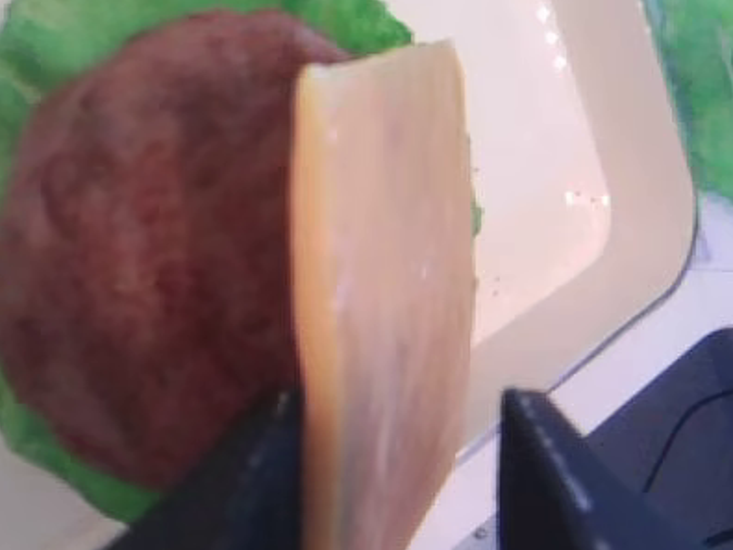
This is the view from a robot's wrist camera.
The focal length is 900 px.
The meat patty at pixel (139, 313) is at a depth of 14.5 cm.
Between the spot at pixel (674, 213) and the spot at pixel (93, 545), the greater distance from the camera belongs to the spot at pixel (674, 213).
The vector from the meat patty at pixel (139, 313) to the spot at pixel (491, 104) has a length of 13.6 cm.
